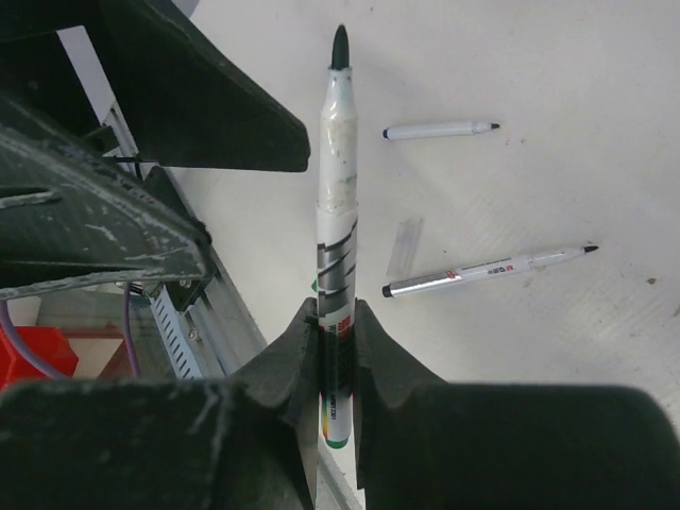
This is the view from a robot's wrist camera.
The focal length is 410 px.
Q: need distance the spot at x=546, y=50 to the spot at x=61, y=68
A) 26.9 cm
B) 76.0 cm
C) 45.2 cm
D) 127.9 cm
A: A
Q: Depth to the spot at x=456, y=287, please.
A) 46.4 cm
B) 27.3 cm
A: B
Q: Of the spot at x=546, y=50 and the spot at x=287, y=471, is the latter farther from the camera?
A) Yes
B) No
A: B
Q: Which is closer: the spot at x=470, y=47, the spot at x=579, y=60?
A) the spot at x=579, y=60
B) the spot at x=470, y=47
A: A
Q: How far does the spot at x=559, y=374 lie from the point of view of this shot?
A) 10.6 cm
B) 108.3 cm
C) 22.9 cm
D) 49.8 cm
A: C
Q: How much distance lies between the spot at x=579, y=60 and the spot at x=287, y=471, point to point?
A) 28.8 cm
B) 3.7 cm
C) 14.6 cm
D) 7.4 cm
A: A
